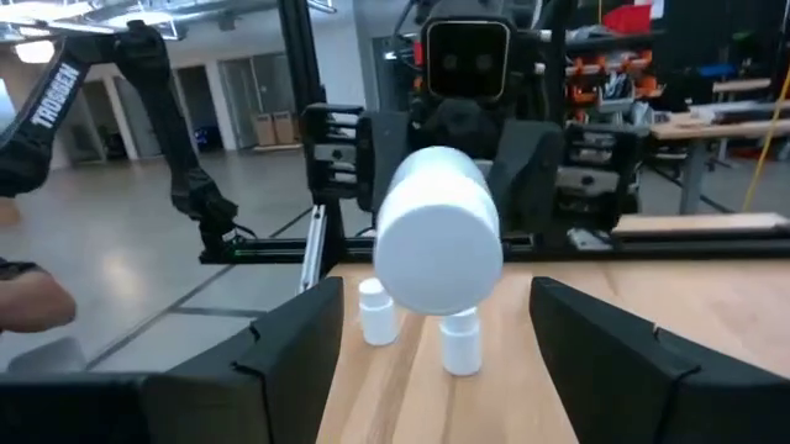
Question: Suppose the bottle at column 377, row 306 and the white cap at column 437, row 253 were shifted, keeping their distances from the camera, so it looked straight through both. Which would be at the back, the bottle at column 377, row 306 or the white cap at column 437, row 253?
Answer: the bottle

Question: Moving straight from the camera at a steady speed, which of the bottle at column 377, row 306 or the white cap at column 437, row 253 would be reached sooner?
Answer: the white cap

